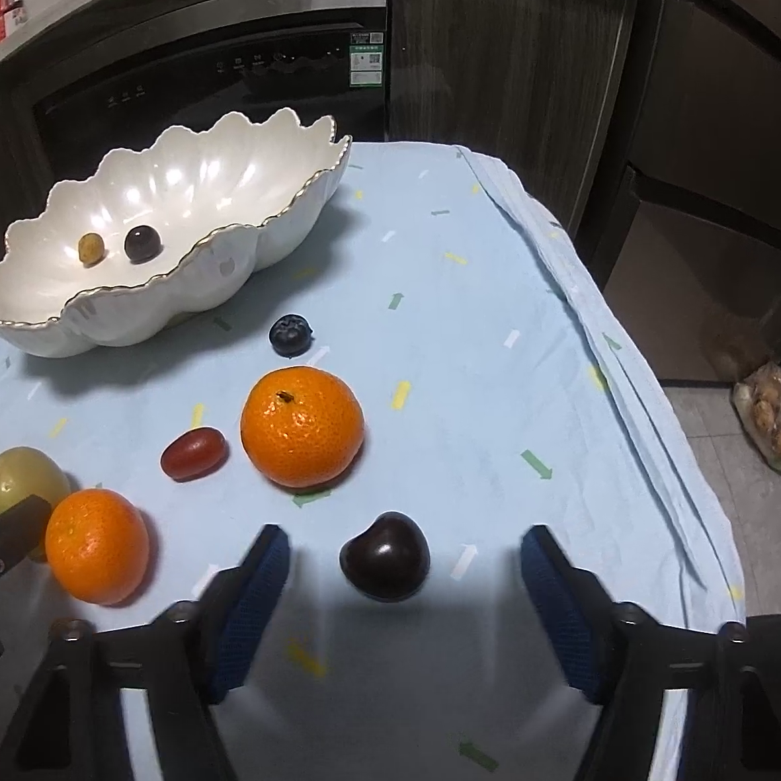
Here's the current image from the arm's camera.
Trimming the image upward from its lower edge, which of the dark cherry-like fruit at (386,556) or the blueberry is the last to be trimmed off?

the blueberry

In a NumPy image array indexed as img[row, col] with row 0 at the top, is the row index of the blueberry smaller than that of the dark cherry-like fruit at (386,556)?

yes

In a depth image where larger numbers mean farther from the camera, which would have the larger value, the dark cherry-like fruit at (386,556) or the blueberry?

the blueberry

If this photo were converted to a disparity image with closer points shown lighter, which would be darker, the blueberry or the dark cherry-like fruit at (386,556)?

the blueberry

